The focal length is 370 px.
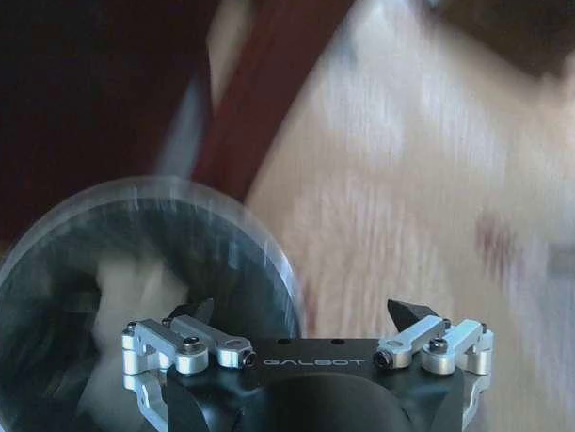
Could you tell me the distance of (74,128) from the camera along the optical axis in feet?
1.621

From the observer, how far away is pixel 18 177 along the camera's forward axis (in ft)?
1.411

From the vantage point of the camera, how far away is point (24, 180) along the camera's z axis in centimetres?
43.2

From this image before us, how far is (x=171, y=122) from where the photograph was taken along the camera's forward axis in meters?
0.589

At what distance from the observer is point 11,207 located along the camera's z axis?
414 millimetres

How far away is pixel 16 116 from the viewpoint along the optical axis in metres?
0.462

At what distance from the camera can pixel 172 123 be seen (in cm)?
59.0

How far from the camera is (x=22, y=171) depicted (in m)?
0.435

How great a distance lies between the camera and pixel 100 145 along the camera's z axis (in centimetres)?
50.4
